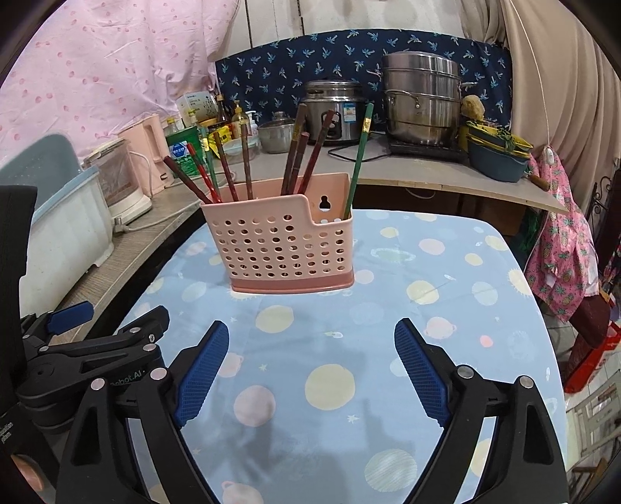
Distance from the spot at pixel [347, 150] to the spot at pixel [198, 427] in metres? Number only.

0.847

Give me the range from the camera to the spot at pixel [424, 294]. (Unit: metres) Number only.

0.303

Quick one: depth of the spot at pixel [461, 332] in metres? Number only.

0.246

